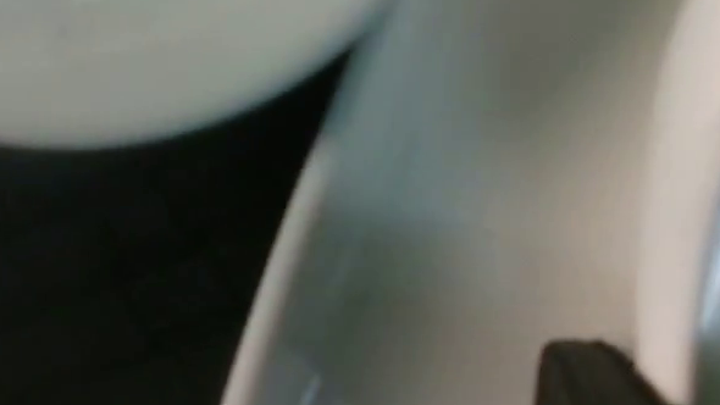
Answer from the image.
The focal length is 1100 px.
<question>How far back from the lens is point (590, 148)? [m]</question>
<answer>About 0.126 m.</answer>
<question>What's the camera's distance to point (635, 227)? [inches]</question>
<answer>Point (635, 227) sits about 5.0 in away.</answer>
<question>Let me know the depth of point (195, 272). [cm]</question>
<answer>Its depth is about 13.9 cm.</answer>
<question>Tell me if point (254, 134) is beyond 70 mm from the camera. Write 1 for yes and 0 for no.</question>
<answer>1</answer>
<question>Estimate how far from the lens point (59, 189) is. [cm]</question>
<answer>13.6 cm.</answer>
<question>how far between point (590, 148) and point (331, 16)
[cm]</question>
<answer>Approximately 3.2 cm.</answer>
